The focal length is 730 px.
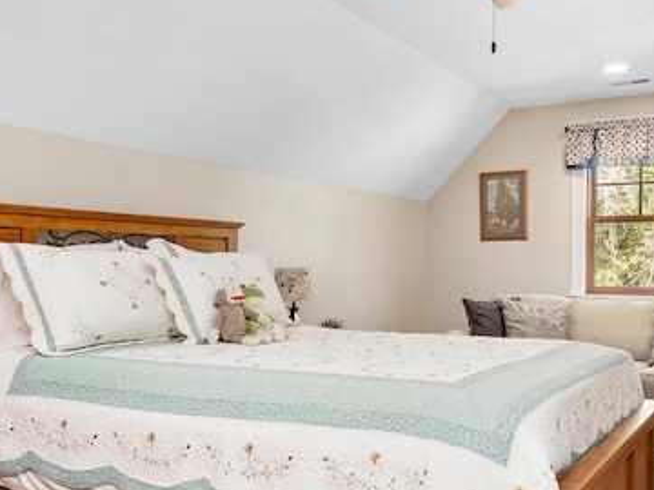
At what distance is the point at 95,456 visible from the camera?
7.58 feet

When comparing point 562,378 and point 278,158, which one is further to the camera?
point 278,158

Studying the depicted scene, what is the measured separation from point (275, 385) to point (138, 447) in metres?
0.46

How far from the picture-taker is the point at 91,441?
2.32 meters

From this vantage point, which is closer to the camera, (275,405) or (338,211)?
(275,405)

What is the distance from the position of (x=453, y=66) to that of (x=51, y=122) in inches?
108

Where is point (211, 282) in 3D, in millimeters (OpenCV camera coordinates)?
(-515, 168, 3304)

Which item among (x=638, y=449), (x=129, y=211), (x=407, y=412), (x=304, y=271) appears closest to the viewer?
(x=407, y=412)

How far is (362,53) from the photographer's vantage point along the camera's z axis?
4.39 metres

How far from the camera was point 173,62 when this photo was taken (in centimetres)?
359

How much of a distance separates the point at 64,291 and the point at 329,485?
1.47 metres

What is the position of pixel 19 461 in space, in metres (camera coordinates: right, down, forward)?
(-1.02, 0.72, 2.48)

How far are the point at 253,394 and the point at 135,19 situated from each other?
1.91m

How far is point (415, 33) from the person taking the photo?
14.2 feet

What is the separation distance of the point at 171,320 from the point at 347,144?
2.37 meters

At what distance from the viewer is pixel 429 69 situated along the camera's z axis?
4.94 metres

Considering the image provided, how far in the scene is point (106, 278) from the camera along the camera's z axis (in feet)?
9.91

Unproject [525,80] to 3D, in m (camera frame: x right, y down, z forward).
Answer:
(1.47, -1.22, 5.32)

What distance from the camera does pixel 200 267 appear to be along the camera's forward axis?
3.34 meters

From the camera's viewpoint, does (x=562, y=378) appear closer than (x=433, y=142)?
Yes

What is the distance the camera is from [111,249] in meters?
3.39

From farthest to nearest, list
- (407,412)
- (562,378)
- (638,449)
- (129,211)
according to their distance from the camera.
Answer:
(129,211), (638,449), (562,378), (407,412)

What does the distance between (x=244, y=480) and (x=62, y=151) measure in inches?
83.4
